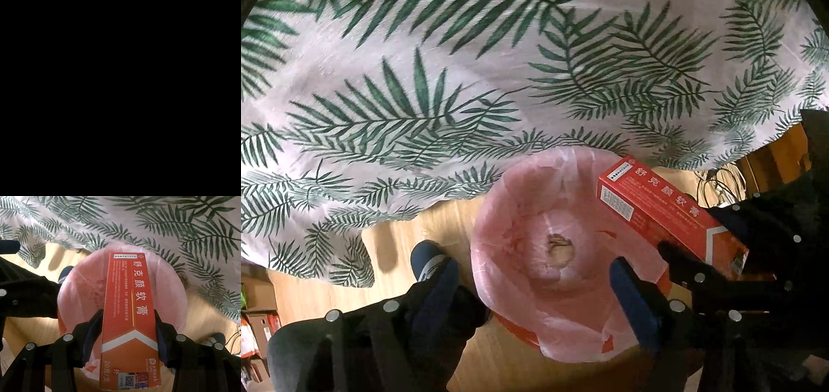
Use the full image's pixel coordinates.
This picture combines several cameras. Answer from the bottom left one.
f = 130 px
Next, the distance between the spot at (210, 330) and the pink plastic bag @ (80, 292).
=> The distance is about 52 centimeters.
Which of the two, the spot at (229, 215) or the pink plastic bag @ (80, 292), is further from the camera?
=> Probably the pink plastic bag @ (80, 292).
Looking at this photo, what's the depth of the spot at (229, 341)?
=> About 42 centimeters from the camera.
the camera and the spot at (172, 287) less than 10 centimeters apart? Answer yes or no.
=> No
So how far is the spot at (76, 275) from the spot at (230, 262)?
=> Around 31 centimeters.
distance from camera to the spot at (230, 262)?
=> Somewhere near 13 centimeters.
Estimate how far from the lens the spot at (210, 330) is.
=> Around 45 centimeters.
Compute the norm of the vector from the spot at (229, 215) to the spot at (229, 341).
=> approx 59 centimeters
